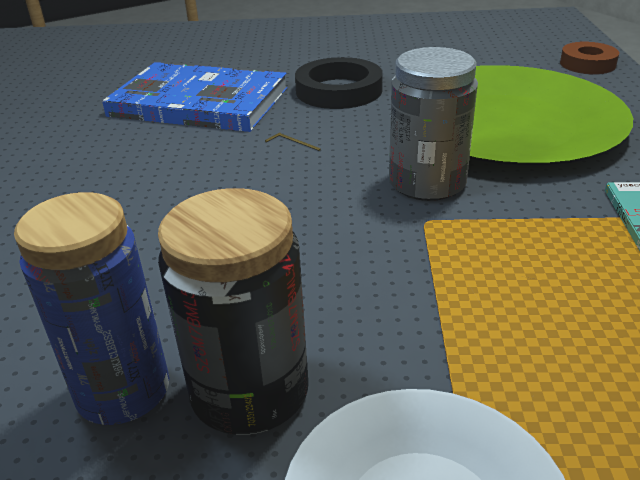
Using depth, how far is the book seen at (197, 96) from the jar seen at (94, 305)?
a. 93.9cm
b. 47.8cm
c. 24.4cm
b
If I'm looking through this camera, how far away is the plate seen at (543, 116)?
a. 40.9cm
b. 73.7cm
b
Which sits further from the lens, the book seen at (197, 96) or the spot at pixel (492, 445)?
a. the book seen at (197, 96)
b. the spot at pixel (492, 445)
a
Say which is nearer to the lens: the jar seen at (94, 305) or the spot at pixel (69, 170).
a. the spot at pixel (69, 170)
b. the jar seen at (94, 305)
b
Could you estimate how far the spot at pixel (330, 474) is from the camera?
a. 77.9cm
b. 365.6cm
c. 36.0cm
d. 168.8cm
c
